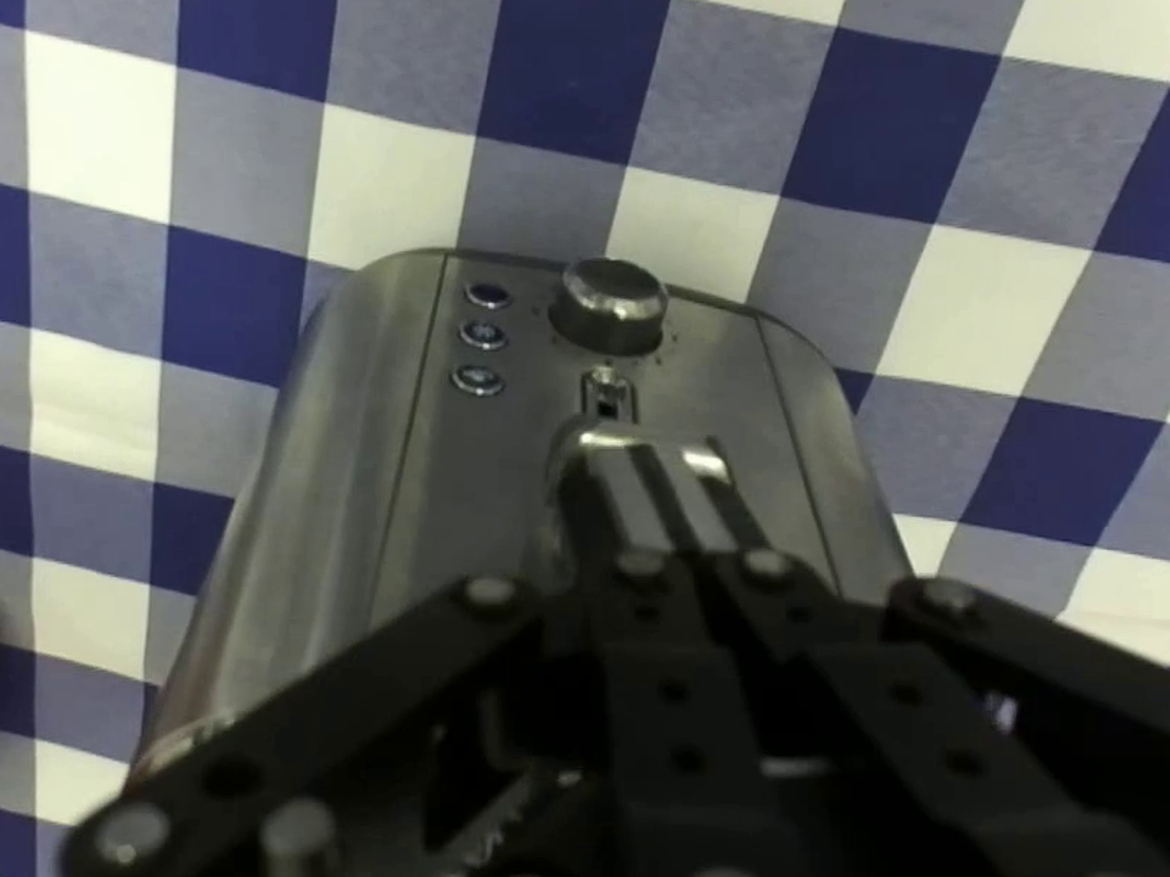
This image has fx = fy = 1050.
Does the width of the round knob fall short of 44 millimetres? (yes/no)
yes

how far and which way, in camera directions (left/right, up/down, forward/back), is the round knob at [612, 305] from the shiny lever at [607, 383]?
right by 2 millimetres, up by 18 millimetres, forward by 7 millimetres

